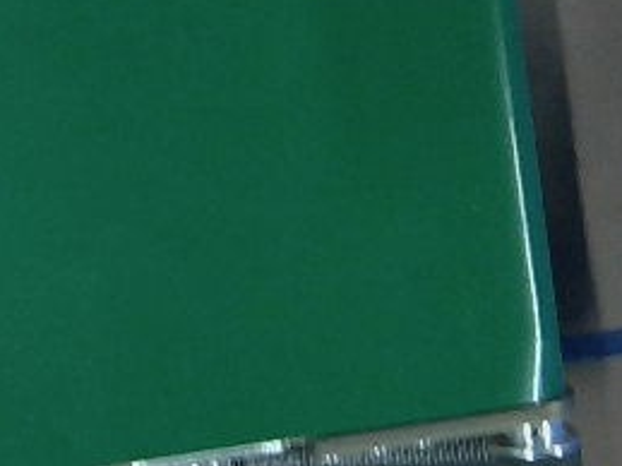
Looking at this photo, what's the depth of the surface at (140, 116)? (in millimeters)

319

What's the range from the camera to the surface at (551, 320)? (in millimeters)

346

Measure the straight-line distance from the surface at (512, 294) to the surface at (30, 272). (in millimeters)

141

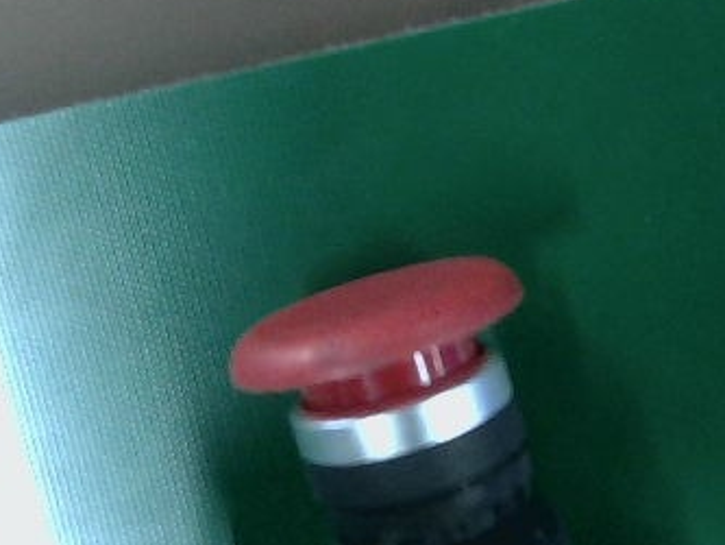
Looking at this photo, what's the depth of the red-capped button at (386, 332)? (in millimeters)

128

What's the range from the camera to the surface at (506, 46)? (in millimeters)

150

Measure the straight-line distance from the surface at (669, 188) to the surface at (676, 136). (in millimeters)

8

